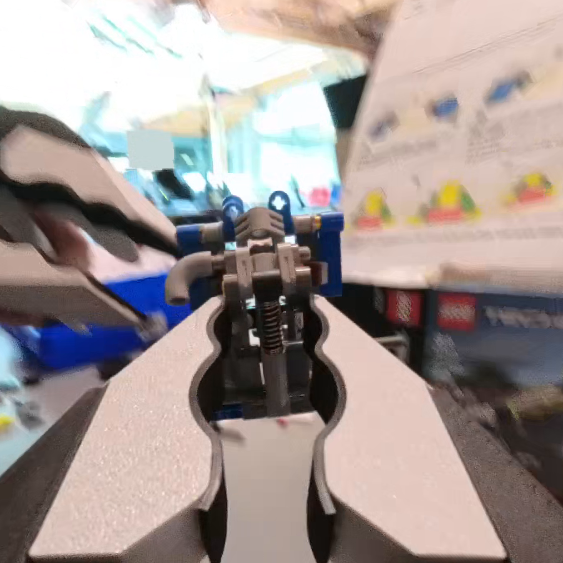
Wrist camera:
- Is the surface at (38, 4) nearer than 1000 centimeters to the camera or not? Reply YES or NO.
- YES.
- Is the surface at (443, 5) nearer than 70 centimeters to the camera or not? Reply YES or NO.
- YES.
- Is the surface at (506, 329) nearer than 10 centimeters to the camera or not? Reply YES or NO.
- NO.
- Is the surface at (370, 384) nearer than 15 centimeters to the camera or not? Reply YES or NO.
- YES.
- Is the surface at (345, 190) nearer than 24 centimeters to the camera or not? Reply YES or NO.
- NO.
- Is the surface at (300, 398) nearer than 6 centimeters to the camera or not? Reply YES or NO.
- NO.
